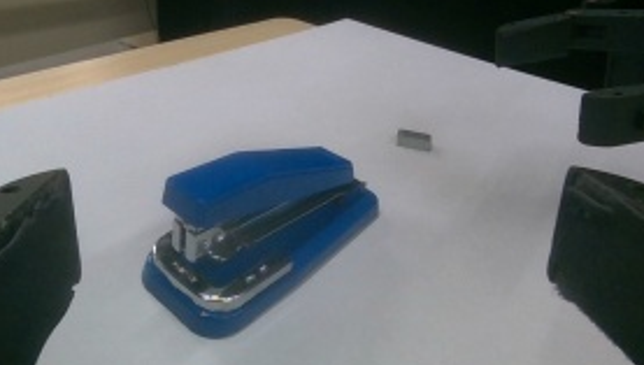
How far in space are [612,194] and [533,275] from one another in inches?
8.31

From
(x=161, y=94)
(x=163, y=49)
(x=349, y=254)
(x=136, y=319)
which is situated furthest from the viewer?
(x=163, y=49)

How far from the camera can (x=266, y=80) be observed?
1.475 ft

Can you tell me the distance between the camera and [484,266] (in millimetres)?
281

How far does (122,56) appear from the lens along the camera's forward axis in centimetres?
50.0

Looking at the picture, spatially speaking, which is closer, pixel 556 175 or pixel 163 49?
pixel 556 175

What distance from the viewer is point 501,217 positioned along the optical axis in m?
0.323

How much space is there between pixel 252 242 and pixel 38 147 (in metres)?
0.177

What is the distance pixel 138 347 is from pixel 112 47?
5.421 ft

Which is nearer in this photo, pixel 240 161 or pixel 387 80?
pixel 240 161

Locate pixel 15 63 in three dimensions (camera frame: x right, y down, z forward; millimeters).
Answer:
(-910, -351, 1381)

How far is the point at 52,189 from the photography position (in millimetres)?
75

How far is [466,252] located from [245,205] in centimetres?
13.8

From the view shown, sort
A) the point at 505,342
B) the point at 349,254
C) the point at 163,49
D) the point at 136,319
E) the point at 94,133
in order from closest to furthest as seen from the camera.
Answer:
the point at 136,319 < the point at 505,342 < the point at 349,254 < the point at 94,133 < the point at 163,49

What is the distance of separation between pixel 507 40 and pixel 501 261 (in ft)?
0.398

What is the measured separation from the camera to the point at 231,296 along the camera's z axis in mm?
211

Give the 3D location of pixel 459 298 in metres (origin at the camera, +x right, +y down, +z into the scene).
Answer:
(0.065, 0.056, 0.256)

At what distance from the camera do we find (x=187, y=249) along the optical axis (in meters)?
0.208

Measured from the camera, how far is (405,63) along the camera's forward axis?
0.536m

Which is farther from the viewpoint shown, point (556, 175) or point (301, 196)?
point (556, 175)

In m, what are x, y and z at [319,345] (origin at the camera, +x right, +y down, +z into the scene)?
(-0.002, 0.068, 0.218)

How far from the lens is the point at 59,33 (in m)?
1.456

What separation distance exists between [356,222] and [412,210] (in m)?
0.048
